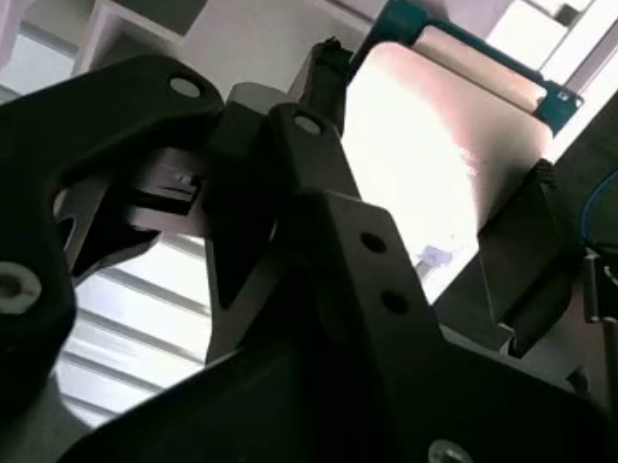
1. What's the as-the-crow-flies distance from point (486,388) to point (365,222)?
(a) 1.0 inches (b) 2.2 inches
(a)
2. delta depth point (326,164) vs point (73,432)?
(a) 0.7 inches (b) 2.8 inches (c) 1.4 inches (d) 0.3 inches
(c)
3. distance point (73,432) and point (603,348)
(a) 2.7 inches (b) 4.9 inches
(a)
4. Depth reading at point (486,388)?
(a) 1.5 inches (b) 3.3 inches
(b)
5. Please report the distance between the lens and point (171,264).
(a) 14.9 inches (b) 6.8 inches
(a)
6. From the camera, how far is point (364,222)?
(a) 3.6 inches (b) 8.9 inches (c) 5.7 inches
(a)
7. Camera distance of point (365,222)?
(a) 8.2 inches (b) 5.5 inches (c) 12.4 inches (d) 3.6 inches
(d)
